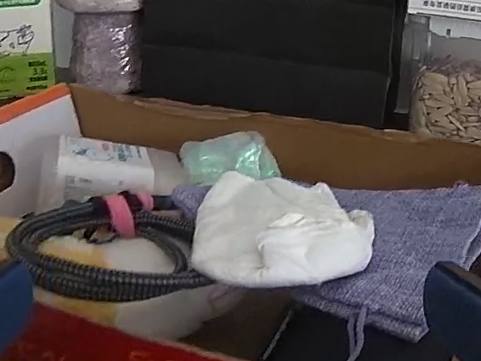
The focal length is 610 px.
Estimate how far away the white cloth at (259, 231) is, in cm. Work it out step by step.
Real size ≈ 7.2 cm
Edges: (196, 223), (371, 247)
Size in pixels = √((371 - 196)² + (247 - 223)²) = 177 px
Depth = focal length × real size / size in pixels = 610 × 7.2 / 177 = 24.8 cm
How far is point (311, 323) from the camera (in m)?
0.23
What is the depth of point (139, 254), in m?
0.25
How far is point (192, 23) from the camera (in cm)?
59.8
